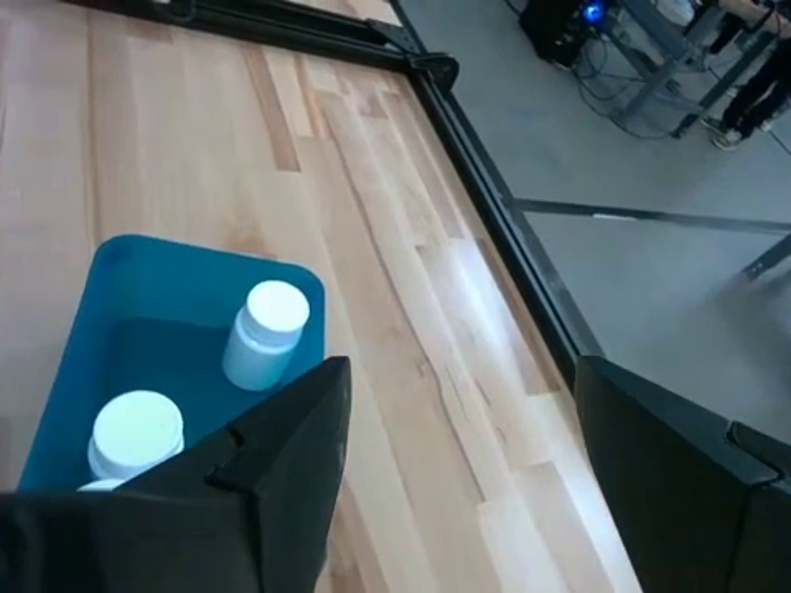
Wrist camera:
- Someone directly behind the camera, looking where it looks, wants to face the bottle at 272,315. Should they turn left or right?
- Left.
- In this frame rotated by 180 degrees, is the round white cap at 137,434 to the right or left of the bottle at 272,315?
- Right.
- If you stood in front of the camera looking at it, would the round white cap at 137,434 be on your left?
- No.
